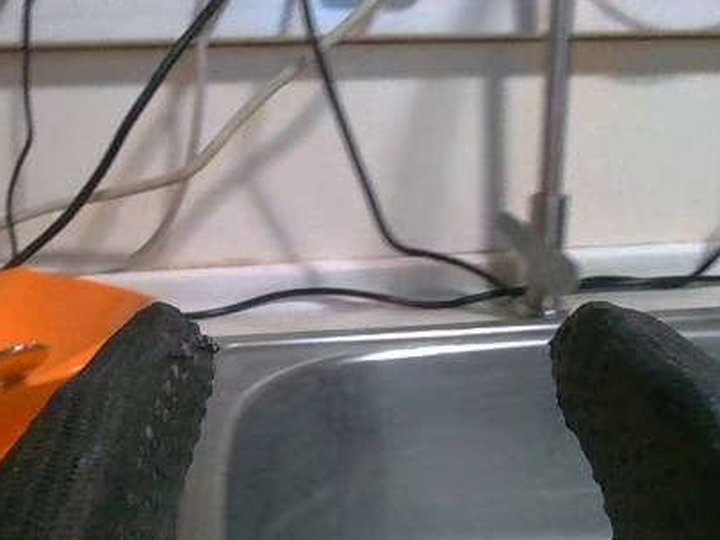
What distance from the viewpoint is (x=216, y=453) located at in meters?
0.347

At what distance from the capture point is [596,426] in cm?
9.3

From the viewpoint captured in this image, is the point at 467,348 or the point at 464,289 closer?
the point at 467,348

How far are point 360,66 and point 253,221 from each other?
14.2cm

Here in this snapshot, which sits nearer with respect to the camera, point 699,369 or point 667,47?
point 699,369

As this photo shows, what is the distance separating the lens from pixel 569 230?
598 mm

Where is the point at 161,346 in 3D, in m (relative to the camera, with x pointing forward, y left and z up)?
(0.085, 0.024, -0.009)

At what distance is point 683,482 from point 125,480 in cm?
5.5

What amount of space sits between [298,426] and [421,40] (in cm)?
28.9

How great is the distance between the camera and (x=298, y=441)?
468 millimetres

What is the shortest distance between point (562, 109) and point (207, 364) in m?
0.454

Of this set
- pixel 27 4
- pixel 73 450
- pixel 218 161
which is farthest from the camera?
pixel 218 161

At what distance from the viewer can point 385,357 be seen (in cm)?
48.5

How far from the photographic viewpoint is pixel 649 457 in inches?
3.10

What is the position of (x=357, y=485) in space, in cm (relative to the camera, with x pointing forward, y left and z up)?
(49.3, 0.2, -15.0)

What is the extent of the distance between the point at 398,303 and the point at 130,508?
0.501m

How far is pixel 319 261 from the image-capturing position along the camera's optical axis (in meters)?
0.573

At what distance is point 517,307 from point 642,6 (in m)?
0.236

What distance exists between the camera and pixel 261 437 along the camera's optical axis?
43.5cm

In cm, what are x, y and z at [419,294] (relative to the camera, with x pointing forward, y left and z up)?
(56.9, -4.7, -2.1)

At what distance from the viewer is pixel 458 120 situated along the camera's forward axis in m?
0.560

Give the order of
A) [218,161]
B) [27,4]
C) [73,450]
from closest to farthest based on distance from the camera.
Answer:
[73,450]
[27,4]
[218,161]

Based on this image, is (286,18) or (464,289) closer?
(286,18)
